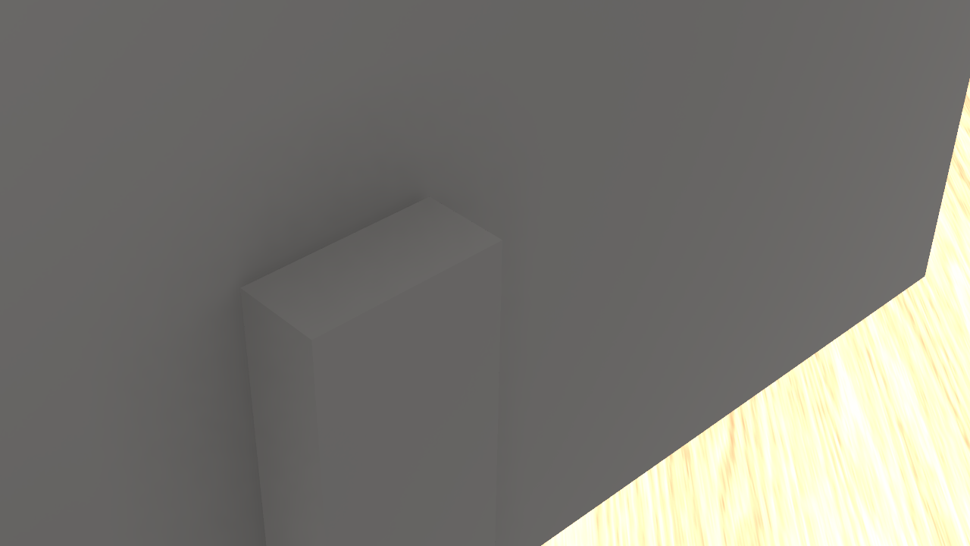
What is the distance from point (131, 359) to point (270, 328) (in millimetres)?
30

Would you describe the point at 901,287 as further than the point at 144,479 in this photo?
Yes

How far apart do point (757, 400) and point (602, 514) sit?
0.373 feet

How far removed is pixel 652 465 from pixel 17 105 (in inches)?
11.30

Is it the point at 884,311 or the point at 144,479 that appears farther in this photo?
the point at 884,311

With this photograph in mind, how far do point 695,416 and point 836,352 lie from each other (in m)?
0.279

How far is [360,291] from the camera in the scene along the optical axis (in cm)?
32.1

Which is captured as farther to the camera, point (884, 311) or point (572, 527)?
point (884, 311)

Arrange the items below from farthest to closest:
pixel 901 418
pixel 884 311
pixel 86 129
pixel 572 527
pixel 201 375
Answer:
1. pixel 884 311
2. pixel 901 418
3. pixel 572 527
4. pixel 201 375
5. pixel 86 129

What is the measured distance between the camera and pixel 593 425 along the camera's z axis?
0.458m

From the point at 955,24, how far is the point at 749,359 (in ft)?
0.447

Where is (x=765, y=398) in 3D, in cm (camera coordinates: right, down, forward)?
(13.8, 6.2, 72.9)

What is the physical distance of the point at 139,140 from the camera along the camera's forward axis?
0.287 metres

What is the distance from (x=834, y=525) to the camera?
65.8 centimetres

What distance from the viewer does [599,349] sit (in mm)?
441

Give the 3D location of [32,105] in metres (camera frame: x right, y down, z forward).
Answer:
(-0.081, -0.030, 0.267)

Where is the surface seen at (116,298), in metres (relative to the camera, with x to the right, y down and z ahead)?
(-0.075, 0.005, 0.300)

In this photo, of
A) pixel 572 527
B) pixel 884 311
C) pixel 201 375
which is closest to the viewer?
pixel 201 375

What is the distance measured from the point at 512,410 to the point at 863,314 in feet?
0.653

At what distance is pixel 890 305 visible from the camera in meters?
0.794

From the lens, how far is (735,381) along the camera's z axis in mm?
513

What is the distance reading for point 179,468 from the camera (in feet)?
1.100

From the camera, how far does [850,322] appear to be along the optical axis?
1.837 feet
